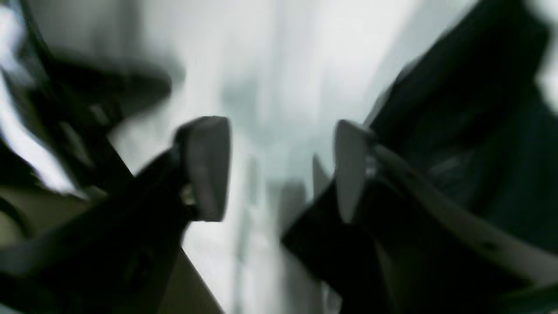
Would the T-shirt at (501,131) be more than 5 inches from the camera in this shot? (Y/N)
Y
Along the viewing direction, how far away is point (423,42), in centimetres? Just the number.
20.6
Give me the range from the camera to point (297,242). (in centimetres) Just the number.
24.6
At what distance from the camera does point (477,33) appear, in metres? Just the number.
0.184
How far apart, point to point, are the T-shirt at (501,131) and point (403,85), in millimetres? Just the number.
86
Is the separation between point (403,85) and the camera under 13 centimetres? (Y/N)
N
